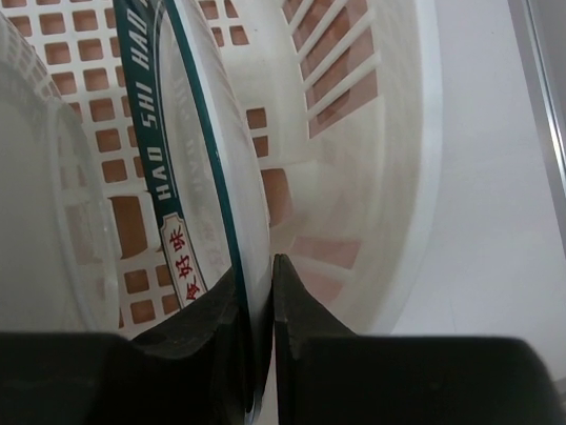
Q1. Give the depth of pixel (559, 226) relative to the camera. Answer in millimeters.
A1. 398 millimeters.

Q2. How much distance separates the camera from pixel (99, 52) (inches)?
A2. 11.5 inches.

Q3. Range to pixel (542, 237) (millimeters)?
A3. 377 millimeters.

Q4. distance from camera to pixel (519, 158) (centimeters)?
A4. 37.6 centimeters.

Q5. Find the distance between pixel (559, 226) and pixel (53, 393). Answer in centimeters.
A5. 46.2 centimeters.

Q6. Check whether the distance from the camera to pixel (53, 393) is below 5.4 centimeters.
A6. Yep.

